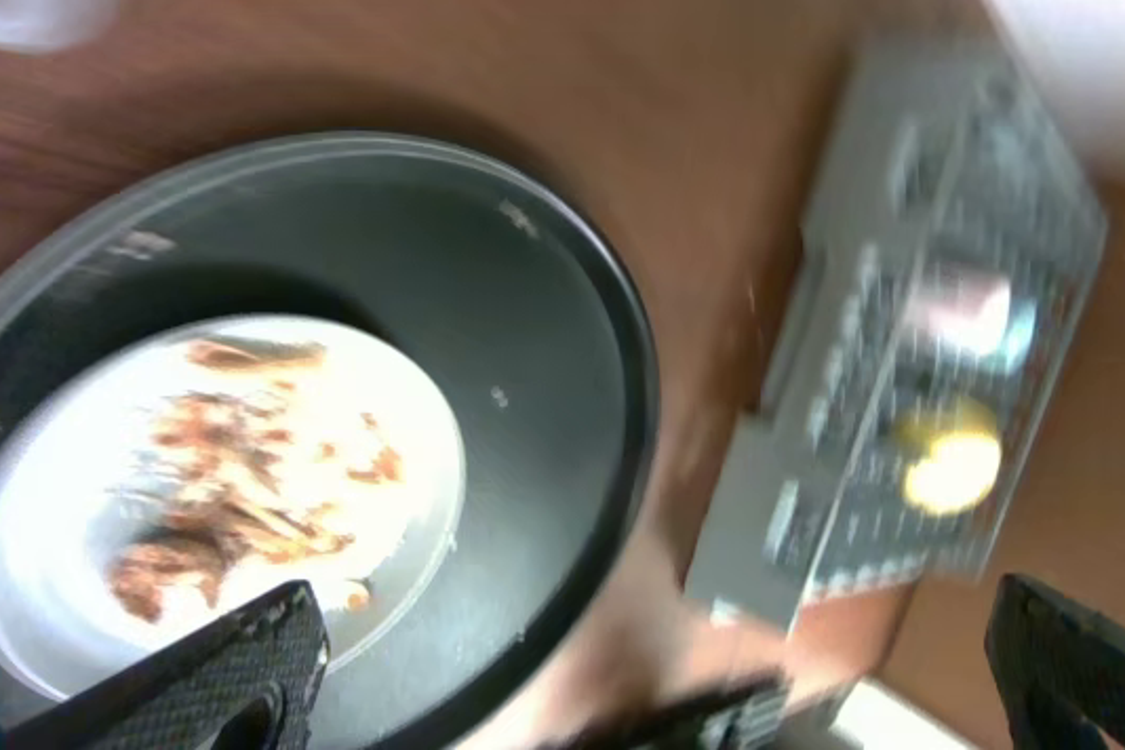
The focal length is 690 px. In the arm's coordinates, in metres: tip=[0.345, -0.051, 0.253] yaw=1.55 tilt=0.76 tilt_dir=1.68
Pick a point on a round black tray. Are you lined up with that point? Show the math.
Round black tray: pixel (380, 232)
Spot straight below the gripper: (209, 281)
Error right in the picture ≈ 0.071 m
Error up in the picture ≈ 0.011 m
Picture right, in the arm's axes = (cos(yaw), sin(yaw)) = (cos(1.55), sin(1.55)) = (0.021, 1.000)
Picture up, in the arm's axes = (-sin(yaw), cos(yaw)) = (-1.000, 0.021)
Move = error right * picture right + error up * picture up = 0.071 * (0.021, 1.000) + 0.011 * (-1.000, 0.021) = (-0.010, 0.071) m
Target = tip + move = (0.345, -0.051) + (-0.010, 0.071) = (0.335, 0.020) m
Distance to move = sqrt((-0.010)^2 + 0.071^2) = 0.072 m
Lined up (within 0.02 m)? 0.072 >= 0.02, so no
